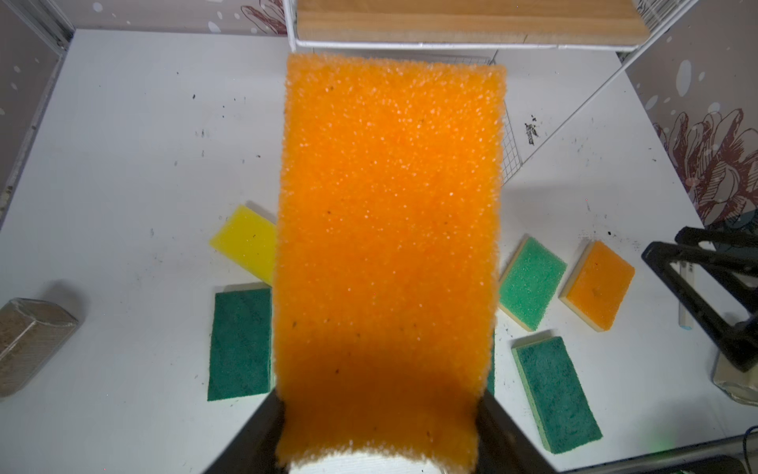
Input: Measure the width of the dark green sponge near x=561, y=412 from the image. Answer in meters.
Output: 0.073
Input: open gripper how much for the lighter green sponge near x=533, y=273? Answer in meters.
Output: 0.075
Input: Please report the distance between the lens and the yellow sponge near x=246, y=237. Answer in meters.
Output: 0.364
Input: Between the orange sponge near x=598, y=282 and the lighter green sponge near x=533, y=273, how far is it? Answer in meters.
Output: 0.105
